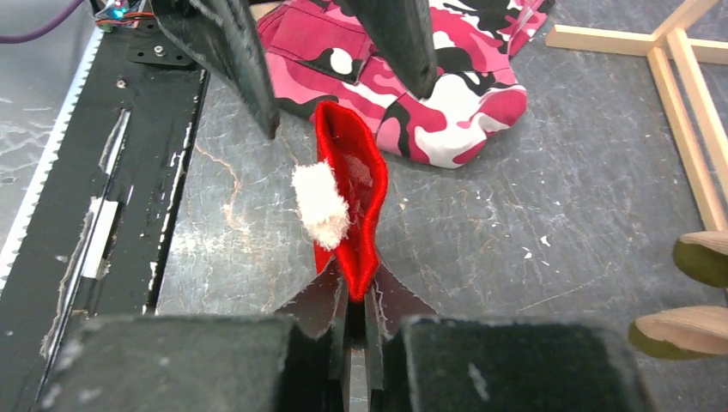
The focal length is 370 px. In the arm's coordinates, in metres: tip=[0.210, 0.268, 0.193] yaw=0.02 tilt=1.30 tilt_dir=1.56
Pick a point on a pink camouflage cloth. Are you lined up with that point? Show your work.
Pink camouflage cloth: pixel (327, 66)
Going straight down, the gripper lands at: (336, 311)
Gap right in the image ≈ -0.018 m
Gap up in the image ≈ 0.239 m
Image right, in the arm's axes = (cos(yaw), sin(yaw)) = (cos(0.02), sin(0.02)) = (1.000, 0.020)
Image up, in the arm's axes = (-sin(yaw), cos(yaw)) = (-0.020, 1.000)
Move = gap right · image right + gap up · image up = -0.018 · (1.000, 0.020) + 0.239 · (-0.020, 1.000) = (-0.023, 0.239) m
New position = tip + move = (0.210, 0.268) + (-0.023, 0.239) = (0.187, 0.507) m
Distance to move = √((-0.023)² + 0.239²) = 0.240 m
Lined up (within 0.02 m)? 0.240 ≥ 0.02, so no
